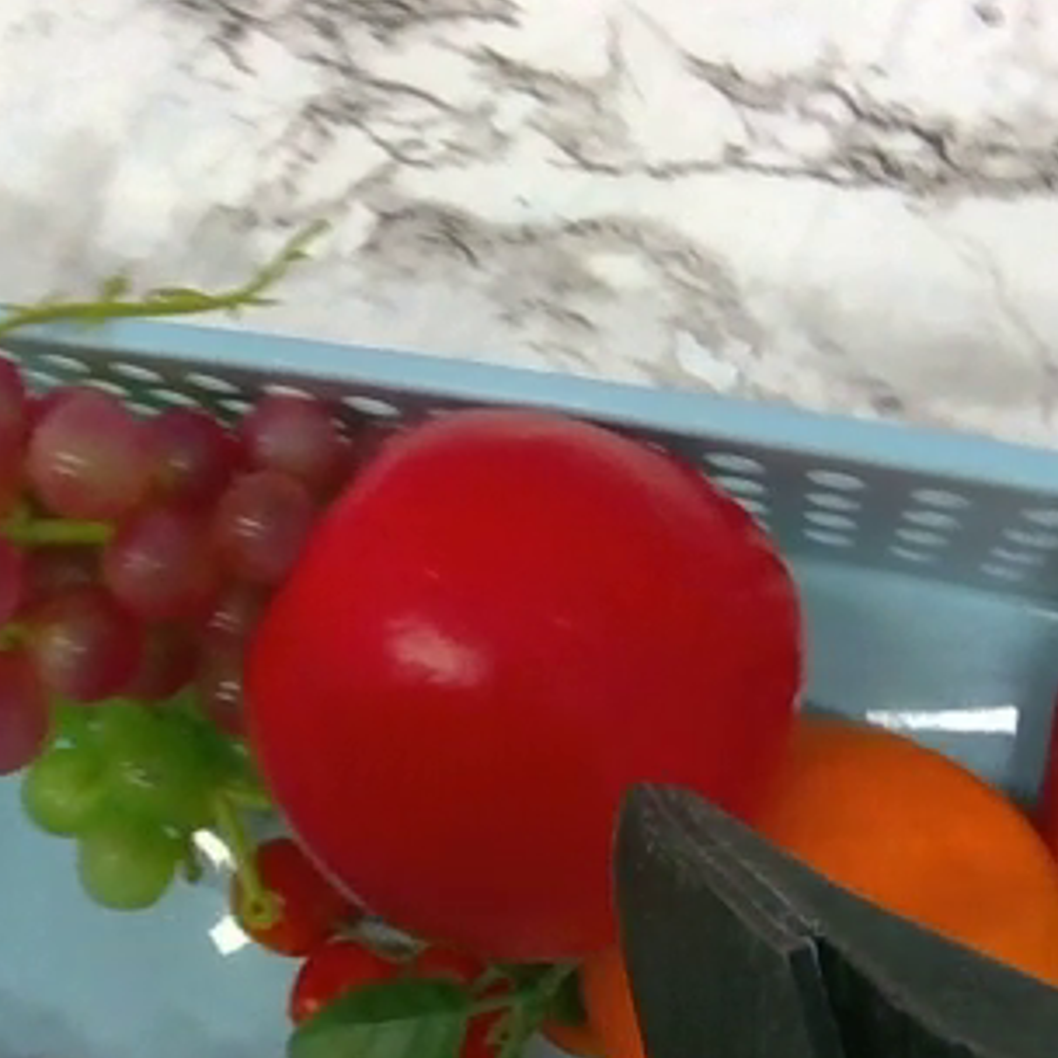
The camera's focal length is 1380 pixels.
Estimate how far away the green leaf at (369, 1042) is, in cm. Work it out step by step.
Physical span ≈ 2.9 cm
Edge pixels: (290, 1042), (461, 1042)
Apparent span = 461 − 290 = 171 px
Depth = focal length × physical span / apparent span = 1380 × 2.9 / 171 = 23.4 cm
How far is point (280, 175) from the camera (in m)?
0.313
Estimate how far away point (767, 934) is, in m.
0.100
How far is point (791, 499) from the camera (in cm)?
22.2
